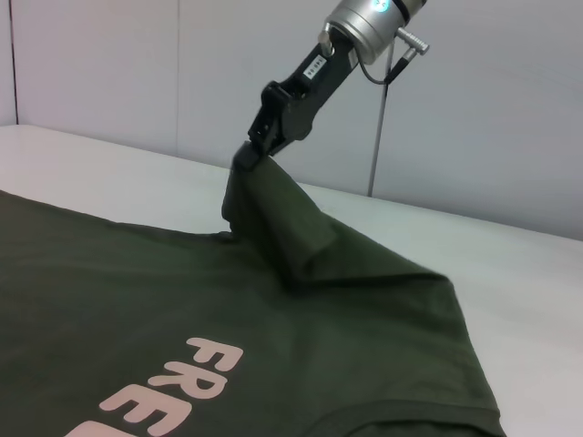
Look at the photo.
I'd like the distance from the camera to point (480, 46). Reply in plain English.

Point (480, 46) appears at a camera distance of 716 millimetres.

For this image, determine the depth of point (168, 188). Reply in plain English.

Point (168, 188) sits 792 millimetres from the camera.

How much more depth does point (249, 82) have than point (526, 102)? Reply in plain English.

Point (249, 82) is farther from the camera than point (526, 102) by 157 millimetres.

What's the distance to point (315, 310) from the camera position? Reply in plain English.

The distance between the lens and point (315, 310) is 475 millimetres.

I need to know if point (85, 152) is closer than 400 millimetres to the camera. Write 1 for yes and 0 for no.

0

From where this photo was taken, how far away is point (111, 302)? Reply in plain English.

Point (111, 302) sits 466 millimetres from the camera.

